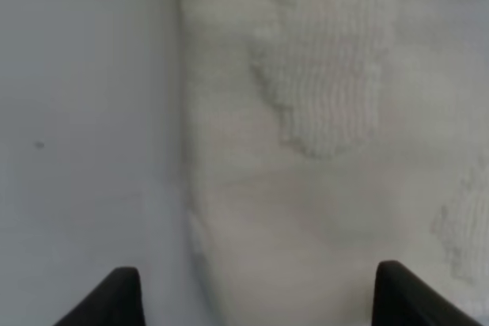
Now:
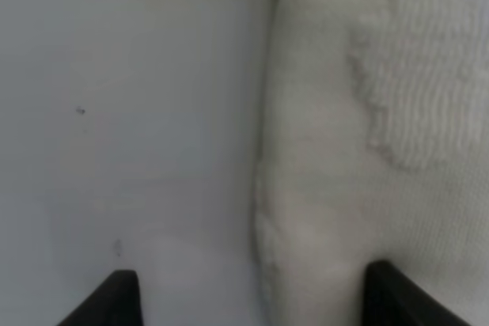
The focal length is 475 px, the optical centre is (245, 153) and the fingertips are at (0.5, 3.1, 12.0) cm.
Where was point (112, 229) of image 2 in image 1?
[85, 239]
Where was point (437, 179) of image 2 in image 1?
[346, 161]
